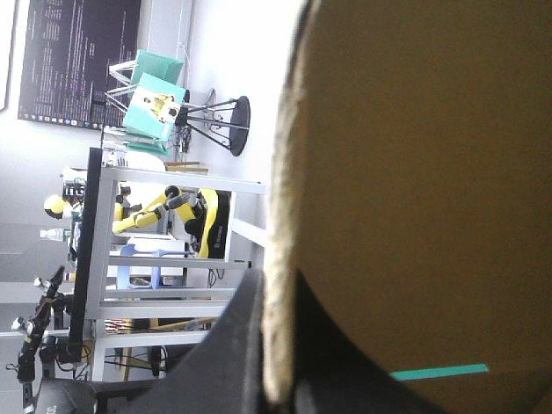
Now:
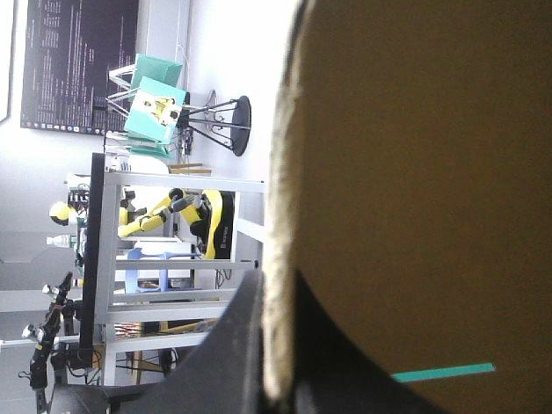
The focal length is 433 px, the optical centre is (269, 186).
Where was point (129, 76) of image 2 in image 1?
[129, 71]
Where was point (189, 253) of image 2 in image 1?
[182, 251]
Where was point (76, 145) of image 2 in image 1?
[73, 139]
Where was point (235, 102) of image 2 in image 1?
[234, 102]
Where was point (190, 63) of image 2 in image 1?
[191, 61]
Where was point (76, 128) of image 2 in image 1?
[74, 122]
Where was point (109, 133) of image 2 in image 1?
[107, 127]
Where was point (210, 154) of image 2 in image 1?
[208, 153]
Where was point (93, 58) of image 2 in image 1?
[94, 52]
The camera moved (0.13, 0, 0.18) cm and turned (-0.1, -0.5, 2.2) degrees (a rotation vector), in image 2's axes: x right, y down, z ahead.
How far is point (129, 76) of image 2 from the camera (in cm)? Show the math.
In image 1: (129, 71)
Lens distortion: small
Without the rotation = (129, 71) rotated by (0.1, 0.5, -2.2) degrees = (129, 76)
Disparity in x = 129 - 129 = 0 px, too small to triangulate
Depth by eye ≈ 353.5 cm
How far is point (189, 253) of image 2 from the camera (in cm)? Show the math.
In image 1: (182, 251)
Lens distortion: small
Without the rotation = (182, 251) rotated by (0.1, 0.5, -2.2) degrees = (188, 253)
Disparity in x = 188 - 189 = -1 px, too small to triangulate
Depth by eye ≈ 376.8 cm
